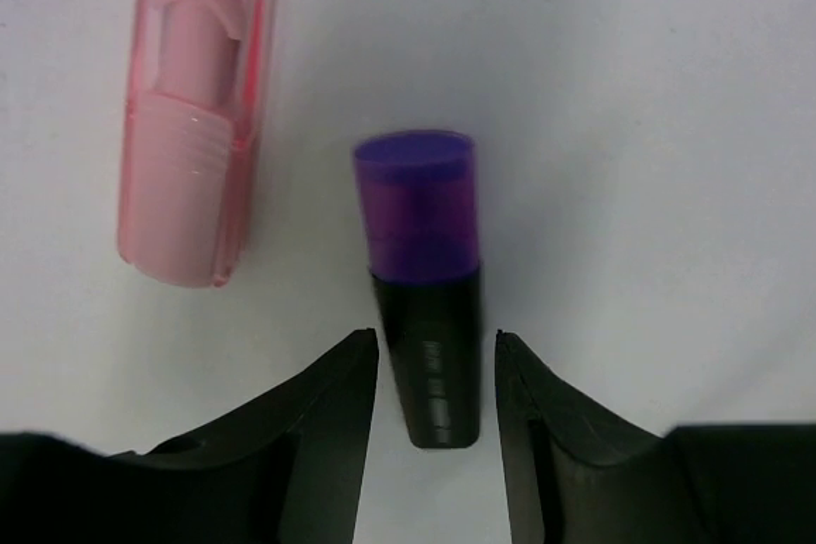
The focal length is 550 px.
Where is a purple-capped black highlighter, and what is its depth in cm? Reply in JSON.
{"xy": [415, 174], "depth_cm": 11.5}
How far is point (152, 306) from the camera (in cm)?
15.4
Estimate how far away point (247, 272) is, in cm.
14.7
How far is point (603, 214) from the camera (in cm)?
13.7
